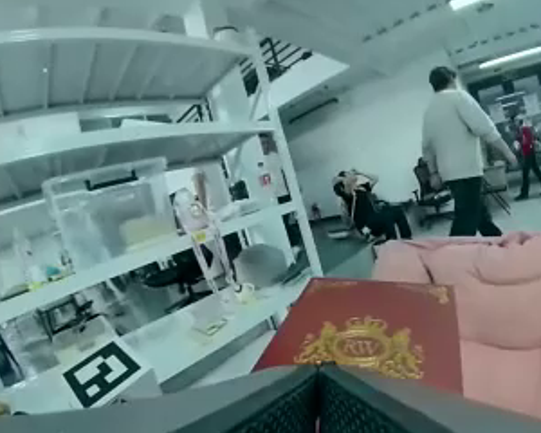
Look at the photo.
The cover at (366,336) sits 0.22 m from the camera.
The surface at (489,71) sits 3.71 m from the camera.
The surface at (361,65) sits 3.59 m from the camera.
